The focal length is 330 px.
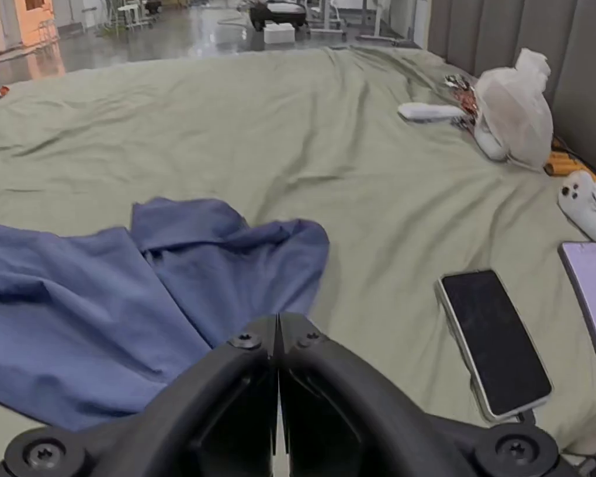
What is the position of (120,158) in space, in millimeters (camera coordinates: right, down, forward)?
(-290, -121, 478)

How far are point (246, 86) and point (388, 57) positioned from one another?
475 mm

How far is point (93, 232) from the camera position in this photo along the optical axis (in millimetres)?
354

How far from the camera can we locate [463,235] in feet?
1.199

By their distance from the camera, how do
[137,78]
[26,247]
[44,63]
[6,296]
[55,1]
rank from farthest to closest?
1. [55,1]
2. [44,63]
3. [137,78]
4. [26,247]
5. [6,296]

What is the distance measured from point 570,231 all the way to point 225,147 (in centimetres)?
53.3

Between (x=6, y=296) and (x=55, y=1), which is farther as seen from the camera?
(x=55, y=1)

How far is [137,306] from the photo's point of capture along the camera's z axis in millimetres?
269

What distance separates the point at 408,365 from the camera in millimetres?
261

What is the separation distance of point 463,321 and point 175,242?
28.5cm

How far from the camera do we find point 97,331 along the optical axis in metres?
0.254

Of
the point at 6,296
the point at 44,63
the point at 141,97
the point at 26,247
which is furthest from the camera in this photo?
the point at 44,63

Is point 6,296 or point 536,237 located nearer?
point 6,296

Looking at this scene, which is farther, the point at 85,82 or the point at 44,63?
the point at 44,63

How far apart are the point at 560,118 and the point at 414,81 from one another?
0.369m

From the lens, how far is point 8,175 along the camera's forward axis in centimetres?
43.4

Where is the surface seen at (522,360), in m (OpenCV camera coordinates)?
(0.199, 0.119, 0.247)

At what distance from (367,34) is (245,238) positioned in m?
4.106

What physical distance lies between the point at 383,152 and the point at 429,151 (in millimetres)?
83

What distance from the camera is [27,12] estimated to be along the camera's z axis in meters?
4.165

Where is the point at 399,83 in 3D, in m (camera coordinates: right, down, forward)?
(0.254, -0.368, 0.722)

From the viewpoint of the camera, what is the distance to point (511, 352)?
0.830ft

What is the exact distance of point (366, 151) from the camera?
1.630 feet
